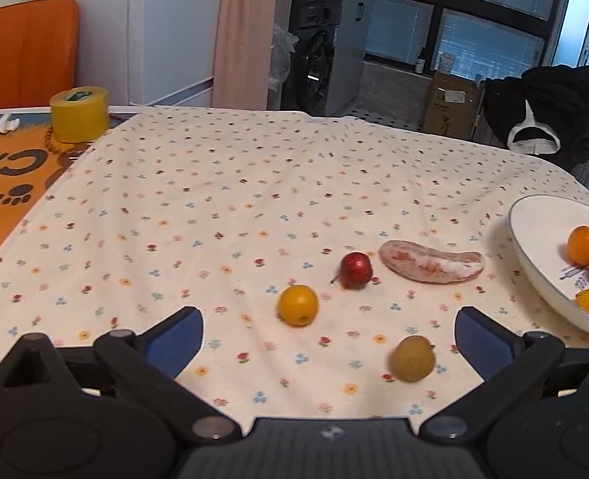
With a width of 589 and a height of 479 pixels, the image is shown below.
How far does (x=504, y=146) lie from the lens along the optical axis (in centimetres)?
114.3

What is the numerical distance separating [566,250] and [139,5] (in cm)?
96.1

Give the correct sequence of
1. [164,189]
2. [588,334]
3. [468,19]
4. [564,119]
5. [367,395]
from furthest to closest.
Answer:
[468,19] → [564,119] → [164,189] → [588,334] → [367,395]

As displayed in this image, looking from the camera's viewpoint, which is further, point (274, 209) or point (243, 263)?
point (274, 209)

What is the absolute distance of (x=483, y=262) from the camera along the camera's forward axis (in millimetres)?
301

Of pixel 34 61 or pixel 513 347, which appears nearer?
pixel 513 347

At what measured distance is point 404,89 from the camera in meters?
2.61

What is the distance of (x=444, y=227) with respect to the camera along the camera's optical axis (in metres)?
0.36

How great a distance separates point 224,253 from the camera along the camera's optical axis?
300 millimetres

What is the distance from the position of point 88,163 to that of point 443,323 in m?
0.36

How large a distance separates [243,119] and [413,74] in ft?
7.81

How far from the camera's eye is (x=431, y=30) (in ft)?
7.87

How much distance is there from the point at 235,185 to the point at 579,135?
1144 millimetres

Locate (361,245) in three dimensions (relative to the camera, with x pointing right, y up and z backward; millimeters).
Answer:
(56, -5, -328)

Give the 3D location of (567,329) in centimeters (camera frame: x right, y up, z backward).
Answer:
(21.7, -7.6, -26.1)

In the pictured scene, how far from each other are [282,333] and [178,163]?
241mm

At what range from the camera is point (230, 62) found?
1.16 m

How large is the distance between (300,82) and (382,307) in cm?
165.2

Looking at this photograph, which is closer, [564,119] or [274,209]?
[274,209]

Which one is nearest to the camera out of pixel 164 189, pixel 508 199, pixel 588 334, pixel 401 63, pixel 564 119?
pixel 588 334

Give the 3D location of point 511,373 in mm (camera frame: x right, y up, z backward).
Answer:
(45, -29, -73)

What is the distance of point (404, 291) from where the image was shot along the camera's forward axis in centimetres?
28.9

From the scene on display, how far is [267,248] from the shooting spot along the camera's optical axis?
1.019 ft
